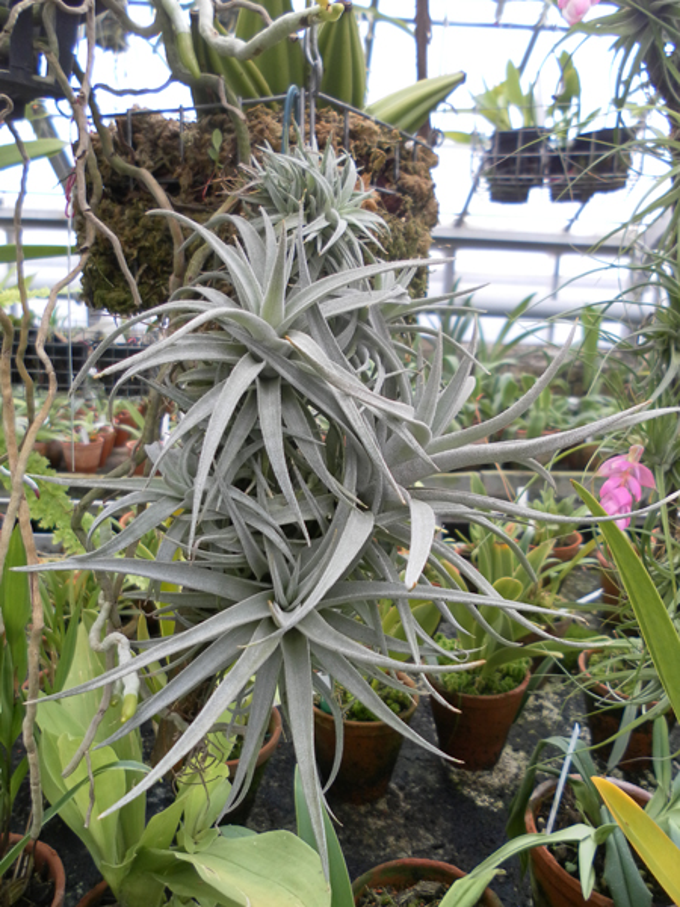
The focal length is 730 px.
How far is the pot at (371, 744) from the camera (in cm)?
94.8
